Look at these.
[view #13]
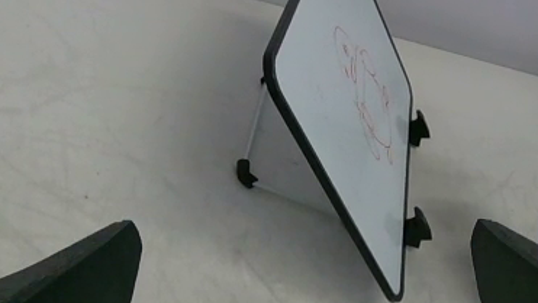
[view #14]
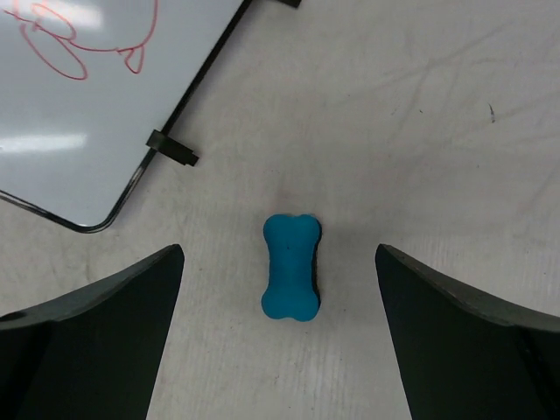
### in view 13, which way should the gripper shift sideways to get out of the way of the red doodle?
left

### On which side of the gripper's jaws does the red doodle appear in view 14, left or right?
left

